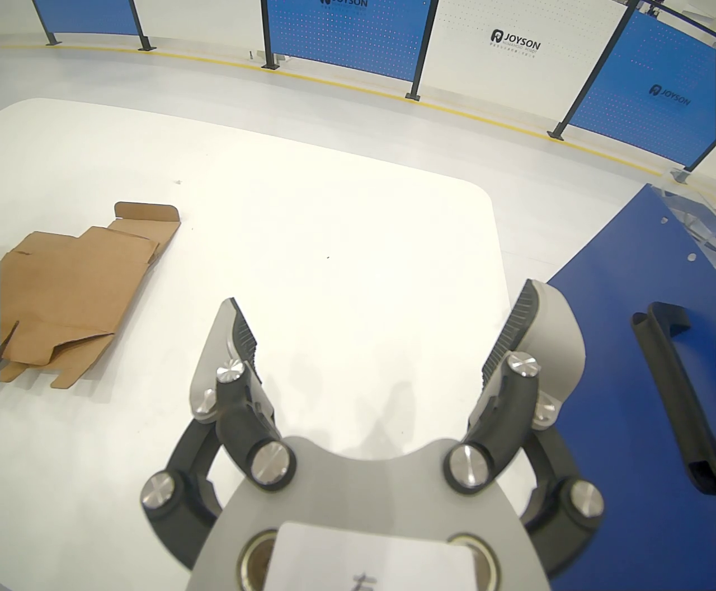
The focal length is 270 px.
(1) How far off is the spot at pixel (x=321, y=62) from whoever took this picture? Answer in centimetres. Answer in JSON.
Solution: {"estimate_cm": 263.5}
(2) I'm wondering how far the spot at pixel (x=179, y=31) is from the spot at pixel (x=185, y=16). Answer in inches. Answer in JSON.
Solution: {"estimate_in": 7.2}
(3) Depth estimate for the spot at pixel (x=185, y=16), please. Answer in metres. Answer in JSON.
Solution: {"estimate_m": 2.426}
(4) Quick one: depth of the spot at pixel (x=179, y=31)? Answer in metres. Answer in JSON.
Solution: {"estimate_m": 2.530}
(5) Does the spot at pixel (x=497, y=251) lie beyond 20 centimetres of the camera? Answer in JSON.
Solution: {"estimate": true}
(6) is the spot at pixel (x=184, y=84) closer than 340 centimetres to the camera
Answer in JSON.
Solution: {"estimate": true}
